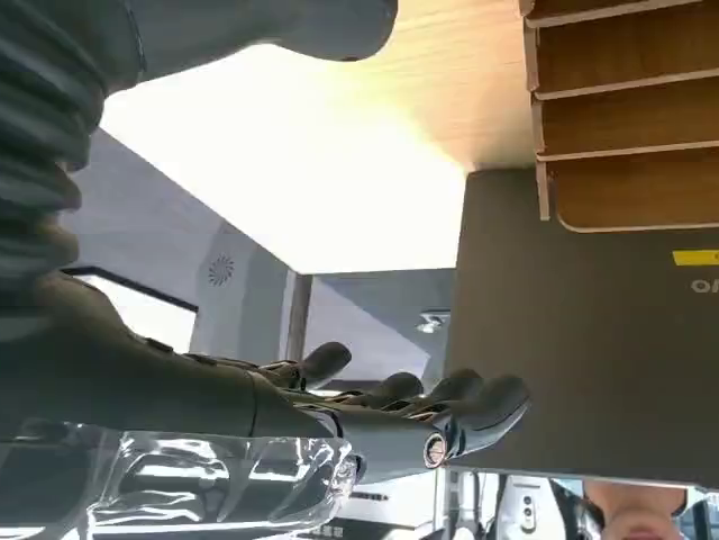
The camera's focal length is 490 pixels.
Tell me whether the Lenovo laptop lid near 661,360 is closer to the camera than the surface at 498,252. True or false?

True.

